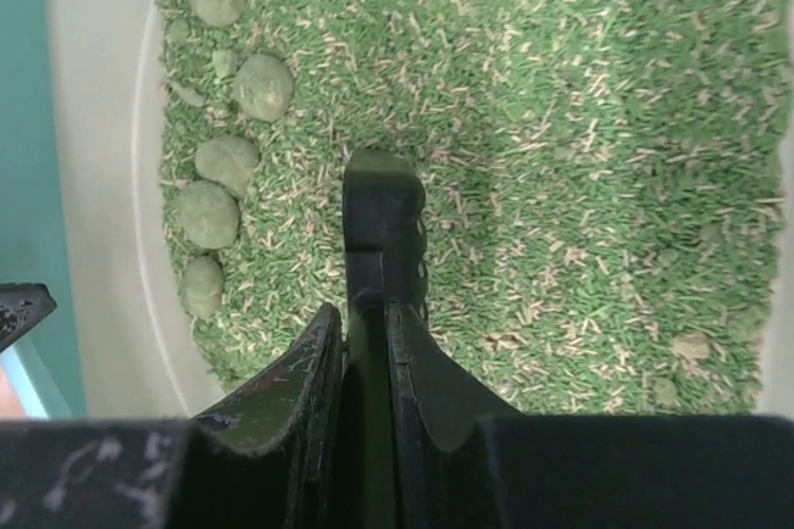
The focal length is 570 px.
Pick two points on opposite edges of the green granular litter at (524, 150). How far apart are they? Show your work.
Physical size ≈ 28.7 cm
Opposite edges: (164, 150), (777, 150)
Size in the image = 777 − 164 = 613 px
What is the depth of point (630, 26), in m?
0.227
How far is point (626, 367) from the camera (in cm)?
25.0
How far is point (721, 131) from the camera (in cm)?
22.1
